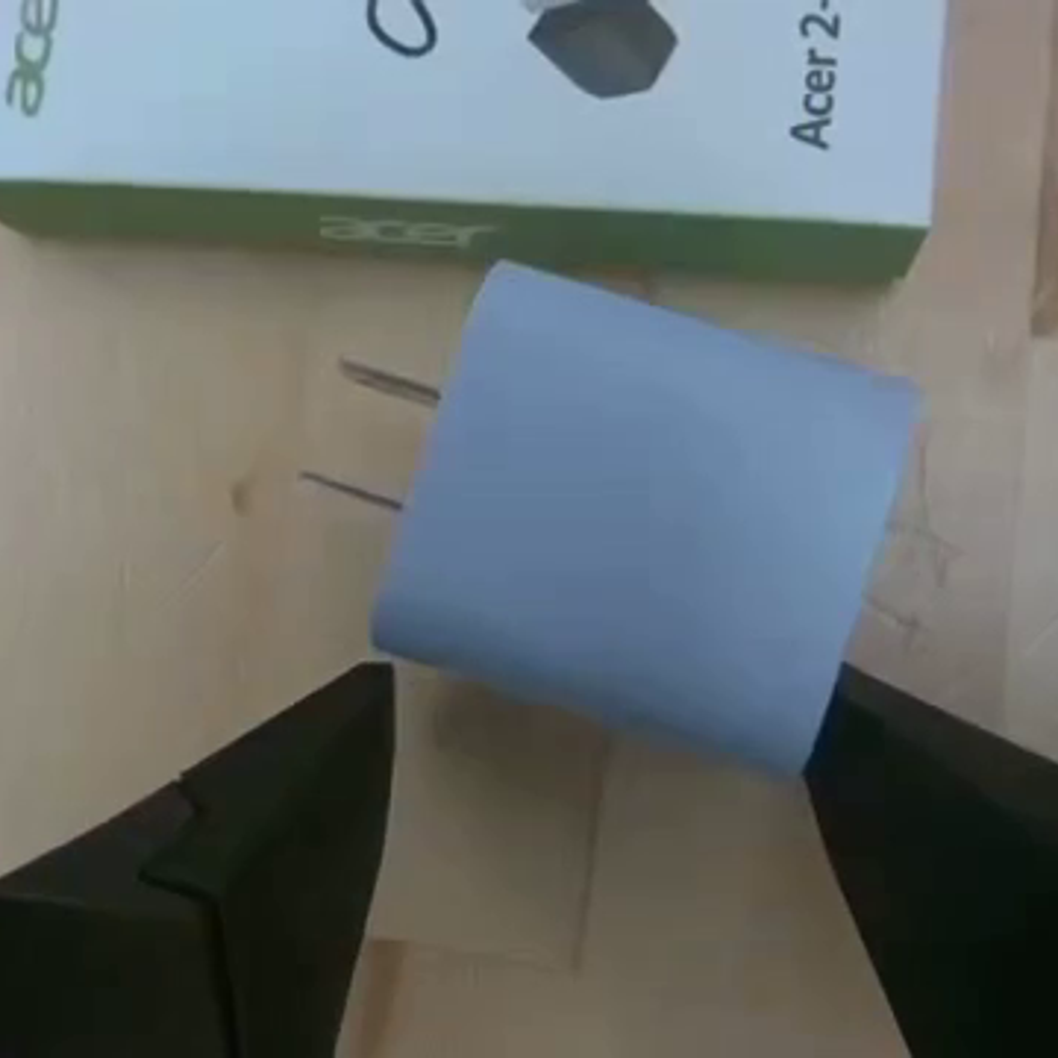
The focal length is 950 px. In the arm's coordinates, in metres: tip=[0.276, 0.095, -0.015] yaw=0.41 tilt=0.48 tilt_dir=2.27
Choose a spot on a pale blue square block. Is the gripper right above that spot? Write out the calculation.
Pale blue square block: at (642, 559)
Where the gripper would land: (603, 692)
Error right in the picture ≈ 0.005 m
Error up in the picture ≈ 0.013 m
Picture right, in the arm's axes = (cos(yaw), sin(yaw)) = (cos(0.41), sin(0.41)) = (0.917, 0.399)
Picture up, in the arm's axes = (-sin(yaw), cos(yaw)) = (-0.399, 0.917)
Move = error right × picture right + error up × picture up = 0.005 × (0.917, 0.399) + 0.013 × (-0.399, 0.917) = (-0.001, 0.014) m
Goal = tip + move = (0.276, 0.095) + (-0.001, 0.014) = (0.275, 0.109) m
Distance to move = √((-0.001)² + 0.014²) = 0.014 m
Lined up (within 0.02 m)? 0.014 < 0.02, so yes
